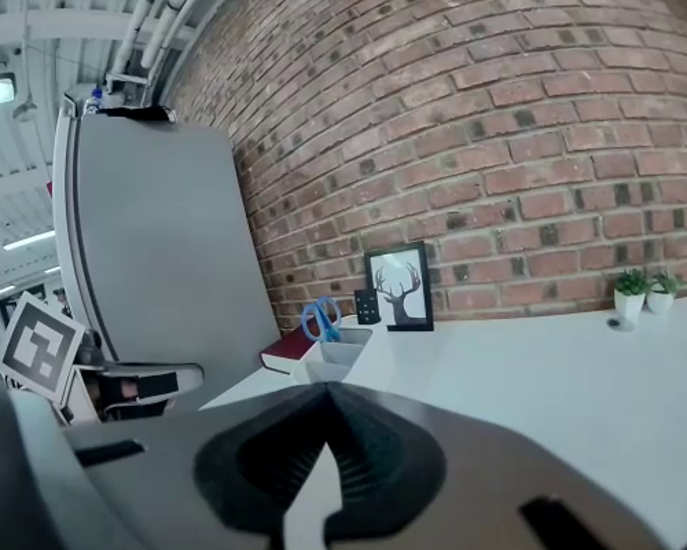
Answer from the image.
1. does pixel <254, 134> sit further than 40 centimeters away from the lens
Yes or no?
Yes.
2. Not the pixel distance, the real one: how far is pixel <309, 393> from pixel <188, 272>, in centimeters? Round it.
It's about 57 centimeters.
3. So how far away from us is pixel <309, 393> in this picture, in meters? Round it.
0.09 meters, roughly.
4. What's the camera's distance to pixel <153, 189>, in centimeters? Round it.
Approximately 41 centimeters.
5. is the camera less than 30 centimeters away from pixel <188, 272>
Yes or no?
No.
